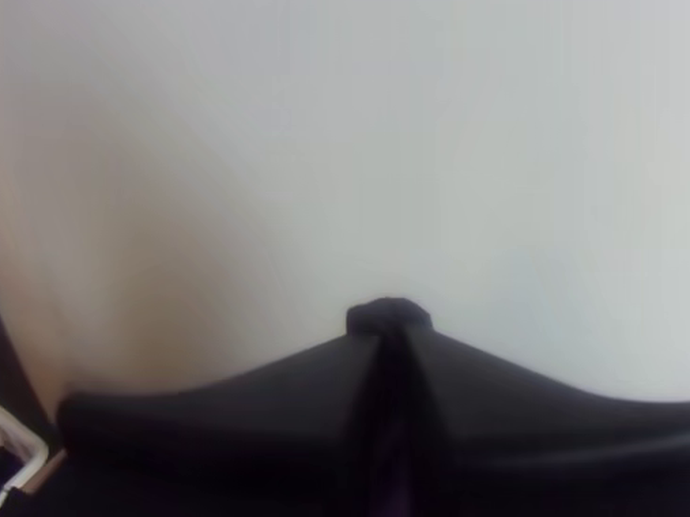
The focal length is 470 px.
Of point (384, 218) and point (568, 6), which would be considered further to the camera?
point (384, 218)

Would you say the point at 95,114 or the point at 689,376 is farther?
the point at 95,114

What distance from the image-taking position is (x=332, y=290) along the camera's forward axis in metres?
0.600

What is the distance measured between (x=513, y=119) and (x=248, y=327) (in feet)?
1.576

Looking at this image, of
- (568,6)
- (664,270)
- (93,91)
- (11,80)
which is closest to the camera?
(568,6)

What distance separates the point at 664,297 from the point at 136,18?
78.0 cm

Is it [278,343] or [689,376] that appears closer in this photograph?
[689,376]

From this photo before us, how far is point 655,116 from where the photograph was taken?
36.0 cm

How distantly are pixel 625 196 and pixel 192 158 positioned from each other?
0.540 m

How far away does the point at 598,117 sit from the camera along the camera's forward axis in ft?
1.269

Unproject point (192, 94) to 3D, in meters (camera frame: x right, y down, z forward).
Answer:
(-0.207, -0.212, 0.572)

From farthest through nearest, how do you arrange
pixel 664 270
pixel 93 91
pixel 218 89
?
pixel 93 91
pixel 218 89
pixel 664 270

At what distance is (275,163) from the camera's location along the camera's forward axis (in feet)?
1.833

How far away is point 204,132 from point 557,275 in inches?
18.54

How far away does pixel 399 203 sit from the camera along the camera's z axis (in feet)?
1.681

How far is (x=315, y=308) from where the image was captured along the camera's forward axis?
626mm

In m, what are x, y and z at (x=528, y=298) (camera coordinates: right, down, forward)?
(0.204, 0.048, 0.495)

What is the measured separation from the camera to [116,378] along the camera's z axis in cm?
98.8

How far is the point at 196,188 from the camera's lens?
630 mm

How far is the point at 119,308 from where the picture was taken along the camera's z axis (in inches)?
33.41

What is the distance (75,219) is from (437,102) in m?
0.729

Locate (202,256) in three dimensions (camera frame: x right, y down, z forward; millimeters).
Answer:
(-214, 0, 679)

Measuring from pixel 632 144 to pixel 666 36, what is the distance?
0.379 feet
